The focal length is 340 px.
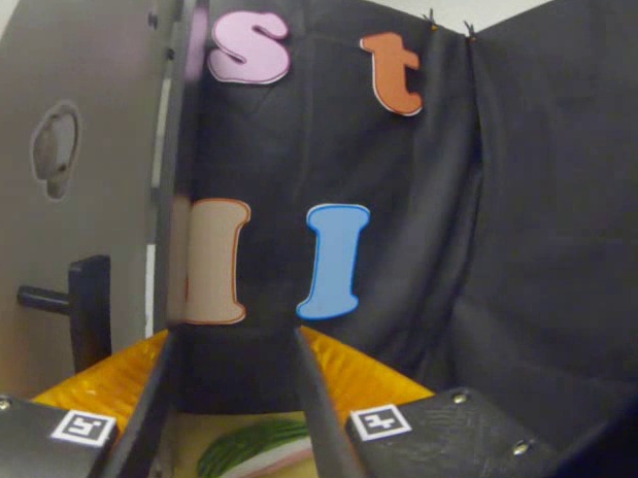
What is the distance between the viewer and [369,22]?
77.3cm

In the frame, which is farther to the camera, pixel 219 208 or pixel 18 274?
pixel 219 208

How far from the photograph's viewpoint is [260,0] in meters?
0.64

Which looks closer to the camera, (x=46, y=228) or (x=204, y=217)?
(x=46, y=228)

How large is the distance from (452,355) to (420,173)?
638 millimetres

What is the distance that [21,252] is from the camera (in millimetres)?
85

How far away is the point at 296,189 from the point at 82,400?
0.70m

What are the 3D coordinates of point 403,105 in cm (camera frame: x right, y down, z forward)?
(25.2, -39.5, 82.4)

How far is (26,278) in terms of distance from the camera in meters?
0.09

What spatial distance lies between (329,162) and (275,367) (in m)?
0.60

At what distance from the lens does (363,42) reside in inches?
30.14

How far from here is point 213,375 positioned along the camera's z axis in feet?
2.44

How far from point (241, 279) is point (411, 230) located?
1.527ft

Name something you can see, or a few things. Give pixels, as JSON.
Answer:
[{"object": "green-rinded watermelon-slice toy", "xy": [257, 451]}]

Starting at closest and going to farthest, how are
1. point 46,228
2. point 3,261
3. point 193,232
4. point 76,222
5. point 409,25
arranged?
point 3,261 → point 46,228 → point 76,222 → point 193,232 → point 409,25

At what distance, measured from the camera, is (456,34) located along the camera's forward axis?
904 mm

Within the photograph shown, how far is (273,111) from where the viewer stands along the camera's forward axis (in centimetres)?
69.5

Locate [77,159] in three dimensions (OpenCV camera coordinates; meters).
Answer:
(-0.120, -0.044, 0.129)
